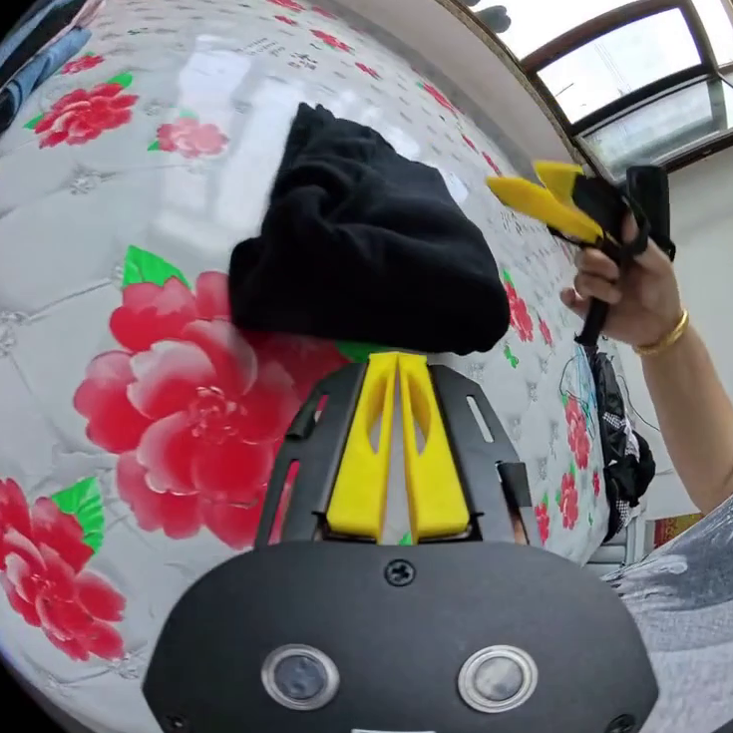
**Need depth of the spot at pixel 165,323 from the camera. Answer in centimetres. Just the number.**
16.0

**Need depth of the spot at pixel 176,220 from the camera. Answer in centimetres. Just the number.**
17.6

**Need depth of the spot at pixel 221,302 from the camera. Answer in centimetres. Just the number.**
18.6

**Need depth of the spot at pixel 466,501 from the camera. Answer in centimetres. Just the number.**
6.5

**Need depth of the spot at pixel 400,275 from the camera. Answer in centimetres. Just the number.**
19.6

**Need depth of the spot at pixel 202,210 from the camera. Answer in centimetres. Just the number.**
19.1

